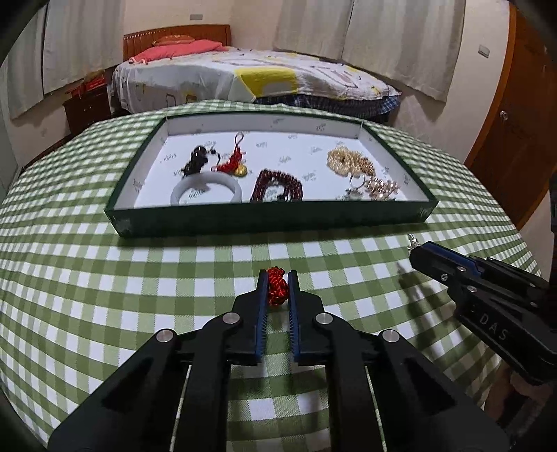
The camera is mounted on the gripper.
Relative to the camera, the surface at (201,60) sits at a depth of 24.9 inches.
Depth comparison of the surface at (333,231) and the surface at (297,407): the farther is the surface at (333,231).
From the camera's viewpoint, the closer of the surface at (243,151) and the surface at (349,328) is the surface at (349,328).
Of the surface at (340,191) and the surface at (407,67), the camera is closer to the surface at (340,191).
